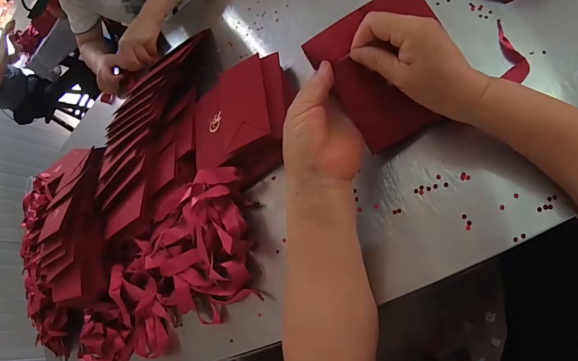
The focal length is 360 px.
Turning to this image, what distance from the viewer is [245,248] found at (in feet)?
1.442

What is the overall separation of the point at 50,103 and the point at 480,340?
2.447 meters

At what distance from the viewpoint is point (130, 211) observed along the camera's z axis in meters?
0.508

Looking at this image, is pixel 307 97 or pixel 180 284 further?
pixel 180 284

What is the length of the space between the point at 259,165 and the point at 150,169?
187 mm

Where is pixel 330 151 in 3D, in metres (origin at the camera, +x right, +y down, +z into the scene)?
(0.037, -0.026, 0.326)

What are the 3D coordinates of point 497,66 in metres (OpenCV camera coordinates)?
(0.217, -0.130, 0.329)

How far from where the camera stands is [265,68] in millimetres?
471

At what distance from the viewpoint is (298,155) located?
0.319 m

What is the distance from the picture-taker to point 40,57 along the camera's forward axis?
1.408 metres

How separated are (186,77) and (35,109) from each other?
1.772m

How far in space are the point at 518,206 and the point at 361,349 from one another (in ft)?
0.683

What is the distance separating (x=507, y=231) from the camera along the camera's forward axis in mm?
296

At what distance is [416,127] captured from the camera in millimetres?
353

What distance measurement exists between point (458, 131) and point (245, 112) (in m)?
0.255

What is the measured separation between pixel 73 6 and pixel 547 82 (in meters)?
1.018

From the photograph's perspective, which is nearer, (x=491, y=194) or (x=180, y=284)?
(x=491, y=194)

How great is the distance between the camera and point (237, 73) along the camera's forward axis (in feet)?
1.628

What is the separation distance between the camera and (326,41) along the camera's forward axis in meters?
0.327

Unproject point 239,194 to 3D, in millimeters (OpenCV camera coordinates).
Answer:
(-63, 17, 467)
